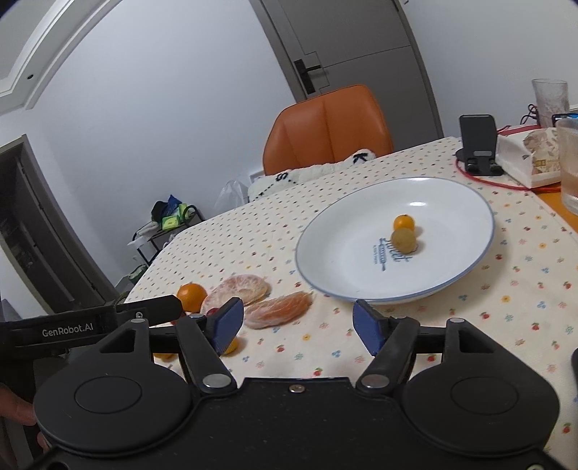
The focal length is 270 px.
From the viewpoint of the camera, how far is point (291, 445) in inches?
1.51

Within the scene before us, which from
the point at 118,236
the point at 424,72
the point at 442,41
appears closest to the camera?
the point at 442,41

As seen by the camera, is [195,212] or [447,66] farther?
[195,212]

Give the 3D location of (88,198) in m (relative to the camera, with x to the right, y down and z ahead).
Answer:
(-2.009, -0.384, 2.005)

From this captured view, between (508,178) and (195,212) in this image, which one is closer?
(508,178)

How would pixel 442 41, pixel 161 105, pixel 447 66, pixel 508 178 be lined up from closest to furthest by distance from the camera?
pixel 508 178 → pixel 442 41 → pixel 447 66 → pixel 161 105

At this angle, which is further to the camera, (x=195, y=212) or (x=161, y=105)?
(x=195, y=212)

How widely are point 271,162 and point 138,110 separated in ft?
4.814

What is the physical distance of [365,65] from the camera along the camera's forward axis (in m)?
1.395

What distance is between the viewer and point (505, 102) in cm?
73.7

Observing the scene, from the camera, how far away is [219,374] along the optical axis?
5.8 centimetres

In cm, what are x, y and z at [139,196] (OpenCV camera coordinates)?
(-132.1, -35.6, 197.2)

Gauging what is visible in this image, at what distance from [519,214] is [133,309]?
37.4 centimetres

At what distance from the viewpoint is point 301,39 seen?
1333 mm

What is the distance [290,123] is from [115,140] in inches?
67.80

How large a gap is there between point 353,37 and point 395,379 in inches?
71.17

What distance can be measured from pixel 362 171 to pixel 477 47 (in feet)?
3.087

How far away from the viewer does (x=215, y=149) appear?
1763mm

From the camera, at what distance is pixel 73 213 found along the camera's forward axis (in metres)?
2.031

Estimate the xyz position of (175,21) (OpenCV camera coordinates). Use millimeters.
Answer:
(-832, -1485, 1251)

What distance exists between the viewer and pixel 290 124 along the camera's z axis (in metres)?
0.881

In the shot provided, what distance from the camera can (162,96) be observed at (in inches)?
61.09

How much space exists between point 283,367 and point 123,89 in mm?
2213
